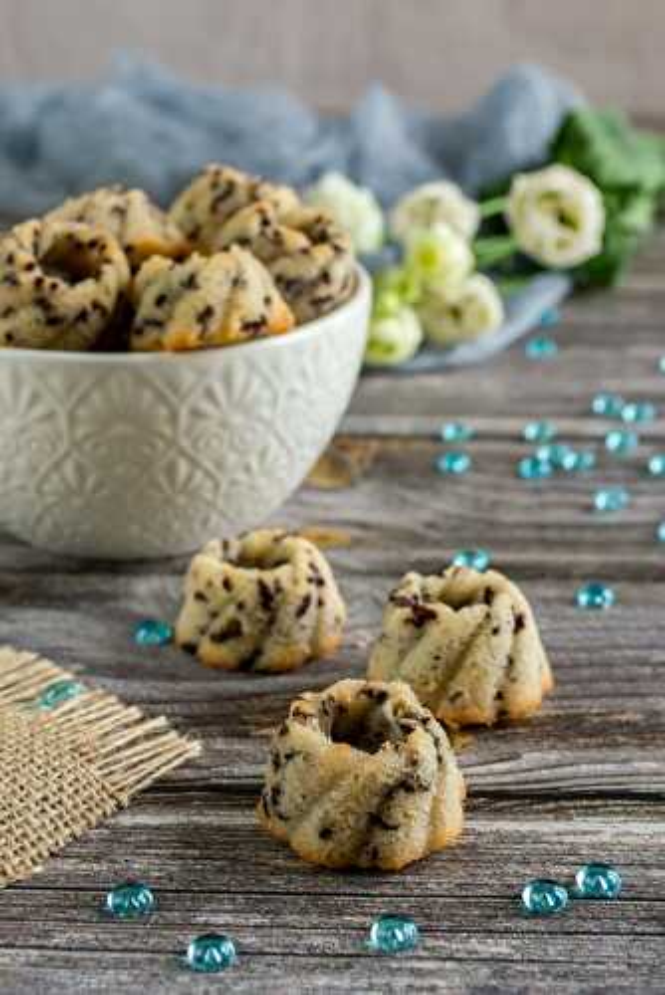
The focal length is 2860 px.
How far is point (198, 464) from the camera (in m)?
1.005
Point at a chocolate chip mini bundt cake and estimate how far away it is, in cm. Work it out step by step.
Pixel: (363, 779)
Opposite edges: (271, 759), (462, 798)
Size in the image = √((462 − 271)² + (798 − 759)²) = 195 px
Physical size ≈ 5.7 cm
Distance from the camera = focal length × physical size / size in the image = 2860 × 5.7 / 195 = 83.6 cm
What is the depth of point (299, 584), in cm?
94.9
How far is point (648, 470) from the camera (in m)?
1.136
